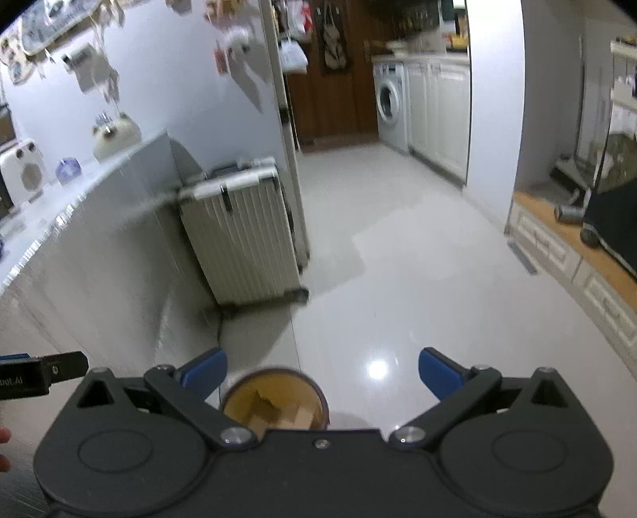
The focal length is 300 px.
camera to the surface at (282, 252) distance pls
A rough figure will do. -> 102 centimeters.
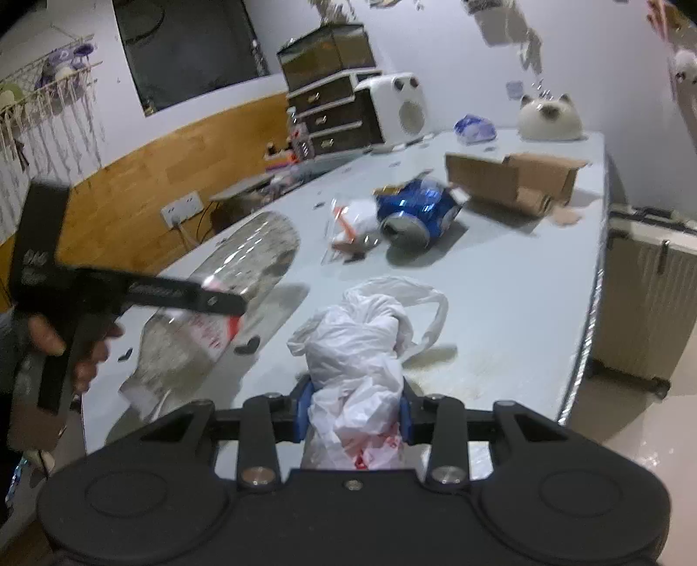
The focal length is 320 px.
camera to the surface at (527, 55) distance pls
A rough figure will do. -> 63 centimeters.
